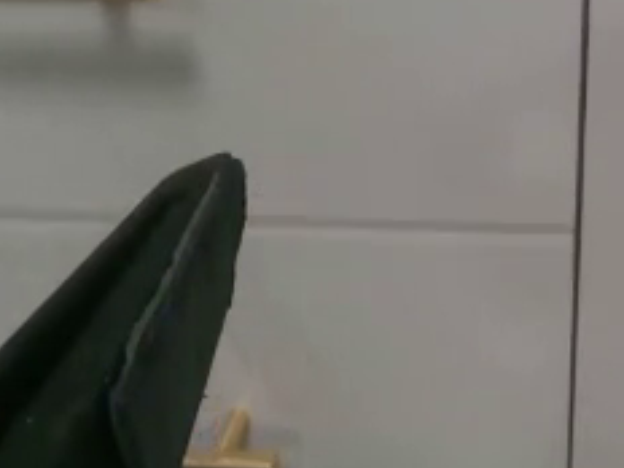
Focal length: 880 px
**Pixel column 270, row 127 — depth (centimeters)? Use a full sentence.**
From where the picture was taken, pixel column 270, row 127 is about 34.6 cm away.

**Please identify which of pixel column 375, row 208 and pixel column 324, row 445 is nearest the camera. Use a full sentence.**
Between pixel column 375, row 208 and pixel column 324, row 445, the one closer to the camera is pixel column 375, row 208.

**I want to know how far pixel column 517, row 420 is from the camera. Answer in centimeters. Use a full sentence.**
Seen from the camera, pixel column 517, row 420 lies at a depth of 42.7 cm.

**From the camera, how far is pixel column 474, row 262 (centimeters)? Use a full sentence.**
Pixel column 474, row 262 sits 37.1 cm from the camera.

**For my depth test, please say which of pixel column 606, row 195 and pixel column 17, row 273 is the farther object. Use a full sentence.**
Of pixel column 606, row 195 and pixel column 17, row 273, the more distant from the viewpoint is pixel column 17, row 273.

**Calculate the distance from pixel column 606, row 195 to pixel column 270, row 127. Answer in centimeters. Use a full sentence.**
The 3D distance between pixel column 606, row 195 and pixel column 270, row 127 comes to 13.5 cm.

